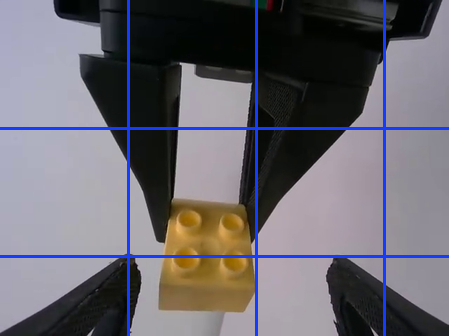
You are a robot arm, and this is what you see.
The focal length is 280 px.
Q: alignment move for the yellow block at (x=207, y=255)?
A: 0.8 cm to the left; 0.6 cm up
